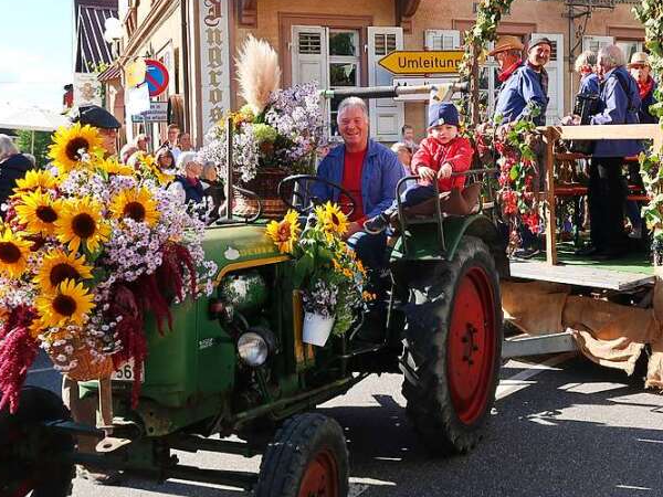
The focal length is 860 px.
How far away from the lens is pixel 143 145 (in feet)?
20.8

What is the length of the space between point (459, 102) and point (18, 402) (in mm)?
5229

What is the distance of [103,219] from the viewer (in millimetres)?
2895

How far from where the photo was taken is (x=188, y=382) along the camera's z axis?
3.21m

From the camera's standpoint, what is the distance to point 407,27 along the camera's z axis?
1396cm

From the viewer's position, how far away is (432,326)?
4.22m

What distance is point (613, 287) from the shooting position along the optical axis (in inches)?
217

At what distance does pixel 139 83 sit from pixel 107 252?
11076mm

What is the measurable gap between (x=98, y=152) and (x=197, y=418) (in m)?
1.07

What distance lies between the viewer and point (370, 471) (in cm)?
443

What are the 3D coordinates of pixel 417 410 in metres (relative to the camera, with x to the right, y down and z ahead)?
(0.43, 0.80, 4.28)

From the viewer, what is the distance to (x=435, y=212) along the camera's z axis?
453cm

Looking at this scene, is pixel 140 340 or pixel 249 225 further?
pixel 249 225

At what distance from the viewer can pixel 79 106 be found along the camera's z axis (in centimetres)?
391

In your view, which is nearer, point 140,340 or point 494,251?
point 140,340

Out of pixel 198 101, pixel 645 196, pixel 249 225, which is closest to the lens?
pixel 249 225

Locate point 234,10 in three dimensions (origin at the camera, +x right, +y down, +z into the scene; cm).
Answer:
(-152, -375, 1351)

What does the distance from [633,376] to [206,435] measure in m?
3.68

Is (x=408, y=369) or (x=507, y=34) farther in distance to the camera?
(x=507, y=34)

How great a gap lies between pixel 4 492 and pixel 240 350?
3.61 ft

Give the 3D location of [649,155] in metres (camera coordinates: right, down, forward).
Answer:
(2.21, -0.65, 5.87)

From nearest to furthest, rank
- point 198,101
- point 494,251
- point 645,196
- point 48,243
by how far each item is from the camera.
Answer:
point 48,243, point 494,251, point 645,196, point 198,101

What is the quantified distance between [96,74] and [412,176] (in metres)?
28.1
